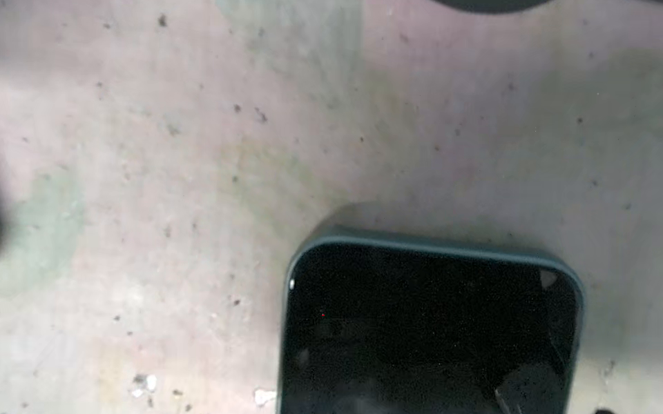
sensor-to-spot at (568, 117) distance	10.5 centimeters
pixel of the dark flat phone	(427, 385)
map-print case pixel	not in view
